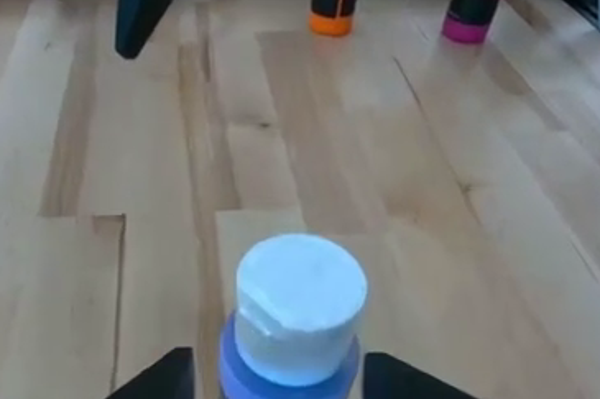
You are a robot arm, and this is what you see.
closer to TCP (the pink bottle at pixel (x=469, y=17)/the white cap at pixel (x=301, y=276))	The white cap.
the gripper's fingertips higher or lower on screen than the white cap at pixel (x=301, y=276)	Lower.
